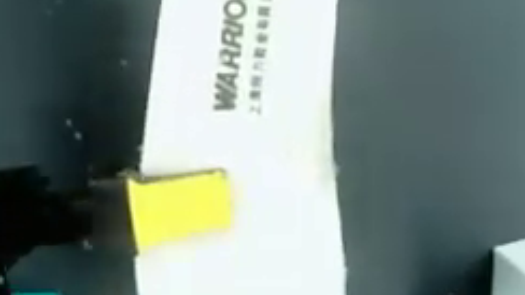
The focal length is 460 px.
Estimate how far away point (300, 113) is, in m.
0.17
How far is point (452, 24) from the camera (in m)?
0.33
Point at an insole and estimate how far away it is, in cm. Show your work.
Position in the image: (246, 188)
Opposite edges: (140, 166), (331, 161)
Size in the image = √((331 - 140)² + (166 - 161)²) = 191 px
Physical size ≈ 7.3 cm
Depth = focal length · physical size / size in the image = 460 · 7.3 / 191 = 17.6 cm
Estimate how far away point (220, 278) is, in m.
0.17
